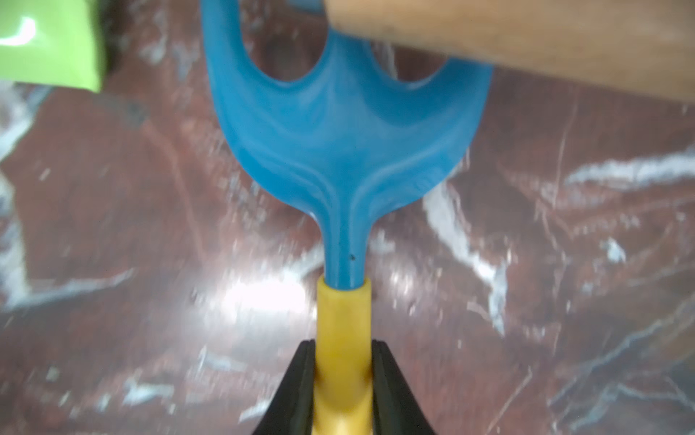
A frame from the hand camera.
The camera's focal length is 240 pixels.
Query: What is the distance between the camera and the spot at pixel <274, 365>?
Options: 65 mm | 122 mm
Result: 122 mm
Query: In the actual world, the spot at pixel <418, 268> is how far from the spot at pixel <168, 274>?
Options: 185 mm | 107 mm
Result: 107 mm
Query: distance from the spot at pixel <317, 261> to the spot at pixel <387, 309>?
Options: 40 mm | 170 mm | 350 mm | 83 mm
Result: 40 mm
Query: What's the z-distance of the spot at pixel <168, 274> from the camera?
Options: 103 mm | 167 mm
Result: 103 mm
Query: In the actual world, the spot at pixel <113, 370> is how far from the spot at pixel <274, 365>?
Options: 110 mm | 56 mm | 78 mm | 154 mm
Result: 78 mm
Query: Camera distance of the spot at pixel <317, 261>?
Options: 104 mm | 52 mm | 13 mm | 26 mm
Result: 104 mm
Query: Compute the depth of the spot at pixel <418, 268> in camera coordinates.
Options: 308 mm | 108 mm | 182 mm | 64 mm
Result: 108 mm
